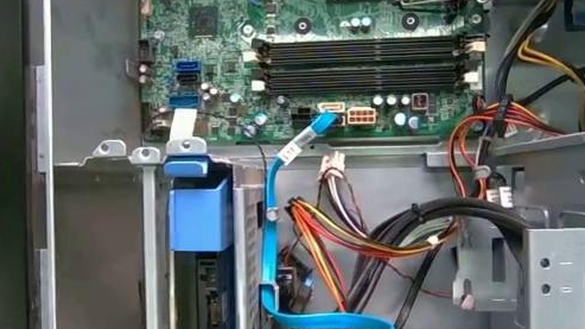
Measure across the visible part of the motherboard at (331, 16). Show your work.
Physical span ~ 24.5 cm
Endpoints: (142, 16), (485, 16)
Span in the image = 485 - 142 = 343 px
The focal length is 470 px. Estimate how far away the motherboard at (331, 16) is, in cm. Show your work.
Depth = focal length * physical span / span in the image = 470 * 24.5 / 343 = 33.6 cm
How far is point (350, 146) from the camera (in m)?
0.34
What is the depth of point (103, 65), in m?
0.30
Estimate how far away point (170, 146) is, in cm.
20.0
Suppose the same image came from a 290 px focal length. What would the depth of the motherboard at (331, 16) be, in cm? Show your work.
Depth = focal length * physical span / span in the image = 290 * 24.5 / 343 = 20.7 cm
